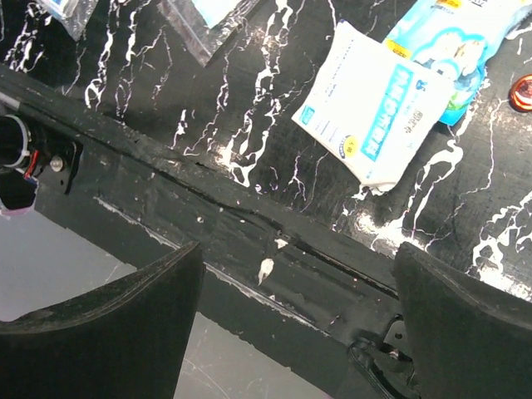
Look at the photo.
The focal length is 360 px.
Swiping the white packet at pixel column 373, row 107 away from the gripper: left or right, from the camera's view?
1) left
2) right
2
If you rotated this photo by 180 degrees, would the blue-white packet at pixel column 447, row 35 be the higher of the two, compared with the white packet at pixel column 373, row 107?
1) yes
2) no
2
